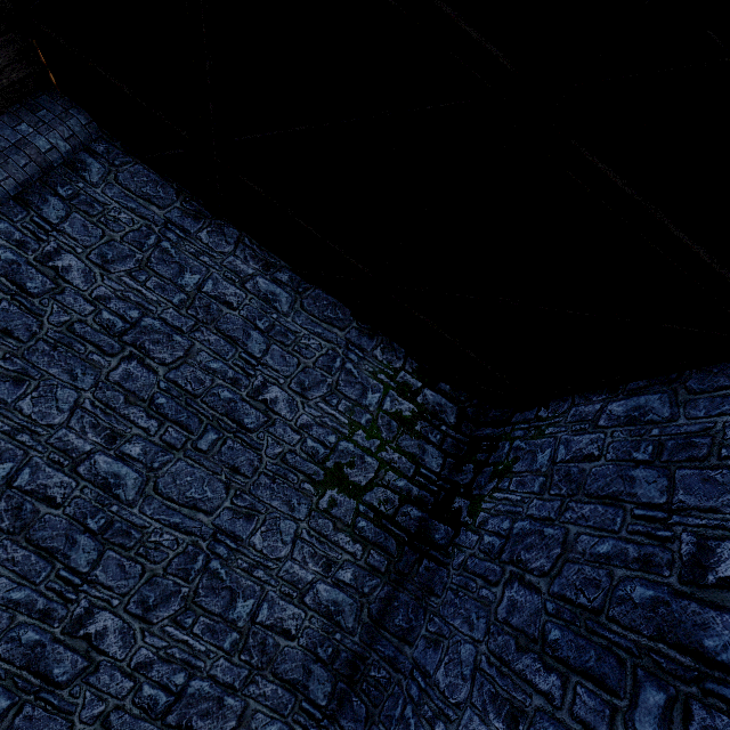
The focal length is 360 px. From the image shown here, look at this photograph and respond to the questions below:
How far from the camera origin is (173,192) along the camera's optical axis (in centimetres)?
608

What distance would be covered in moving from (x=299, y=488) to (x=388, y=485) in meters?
1.45

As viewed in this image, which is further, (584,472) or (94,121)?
(94,121)

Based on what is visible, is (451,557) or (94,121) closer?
(451,557)

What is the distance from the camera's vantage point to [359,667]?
5.01 metres

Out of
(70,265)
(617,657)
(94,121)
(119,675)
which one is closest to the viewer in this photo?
(617,657)

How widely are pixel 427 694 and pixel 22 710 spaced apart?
4499mm

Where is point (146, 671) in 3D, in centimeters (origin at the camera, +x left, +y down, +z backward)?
(267, 374, -446)

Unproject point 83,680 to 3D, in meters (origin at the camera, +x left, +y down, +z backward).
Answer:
(3.29, 3.69, -4.27)

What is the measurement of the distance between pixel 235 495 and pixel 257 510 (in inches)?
14.9

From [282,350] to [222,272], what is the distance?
1.62 m

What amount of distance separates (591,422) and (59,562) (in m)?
6.70

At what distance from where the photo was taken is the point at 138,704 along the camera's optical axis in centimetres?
436

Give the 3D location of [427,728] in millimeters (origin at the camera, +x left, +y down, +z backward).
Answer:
(-641, 3746, -3764)

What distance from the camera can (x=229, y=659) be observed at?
474cm

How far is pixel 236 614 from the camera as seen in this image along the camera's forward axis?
489cm

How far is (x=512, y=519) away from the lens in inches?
179

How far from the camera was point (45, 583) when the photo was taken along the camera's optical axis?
4.38 meters

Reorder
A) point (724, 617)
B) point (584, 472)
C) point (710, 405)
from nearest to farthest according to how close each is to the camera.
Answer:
point (724, 617)
point (710, 405)
point (584, 472)

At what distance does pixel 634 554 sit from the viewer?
10.1ft

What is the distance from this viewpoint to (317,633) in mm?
5125

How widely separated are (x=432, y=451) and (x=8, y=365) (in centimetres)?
623

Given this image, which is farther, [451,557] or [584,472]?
[451,557]
